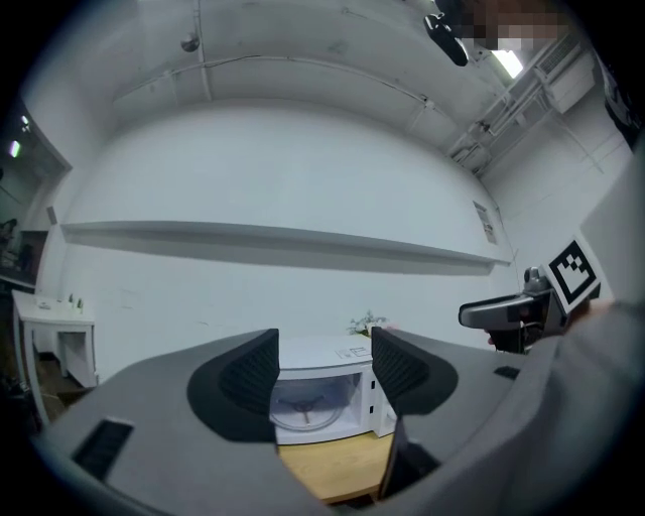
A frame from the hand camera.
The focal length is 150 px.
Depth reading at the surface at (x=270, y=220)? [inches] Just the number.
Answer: 28.4
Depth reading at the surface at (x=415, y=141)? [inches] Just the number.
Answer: 57.4
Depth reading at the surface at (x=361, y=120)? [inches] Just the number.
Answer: 51.3
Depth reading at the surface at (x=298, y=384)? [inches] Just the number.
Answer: 19.2
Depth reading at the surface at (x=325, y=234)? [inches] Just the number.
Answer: 31.1
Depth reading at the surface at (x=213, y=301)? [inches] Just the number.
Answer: 26.7
